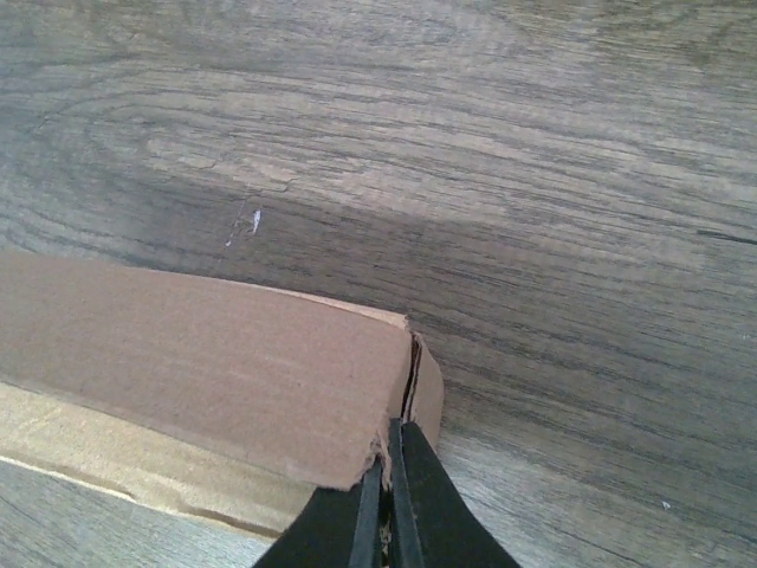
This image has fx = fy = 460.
left/right distance from the fingertips to the box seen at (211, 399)
Report lengths in cm.
left: 3.0
What's the z-distance of the box from the camera, in cm? Just the number.
8.0
